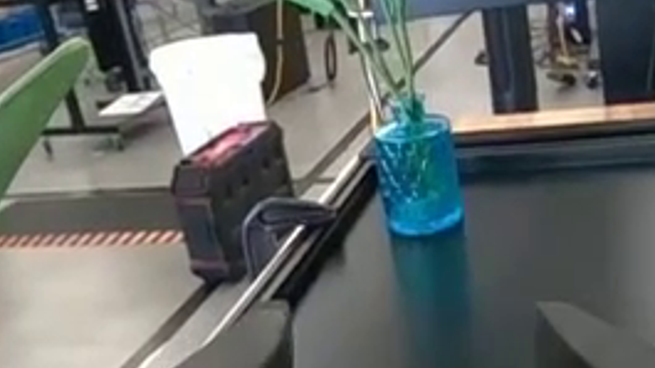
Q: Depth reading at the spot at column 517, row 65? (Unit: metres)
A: 2.33 m
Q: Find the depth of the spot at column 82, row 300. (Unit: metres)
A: 2.62 m
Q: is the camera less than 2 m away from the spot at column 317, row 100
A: no
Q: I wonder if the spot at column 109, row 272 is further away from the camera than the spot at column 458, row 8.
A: yes
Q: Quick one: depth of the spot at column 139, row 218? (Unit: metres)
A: 3.18 m
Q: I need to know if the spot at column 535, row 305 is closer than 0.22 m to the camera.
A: no
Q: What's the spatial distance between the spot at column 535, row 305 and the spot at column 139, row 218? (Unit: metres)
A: 2.82 m
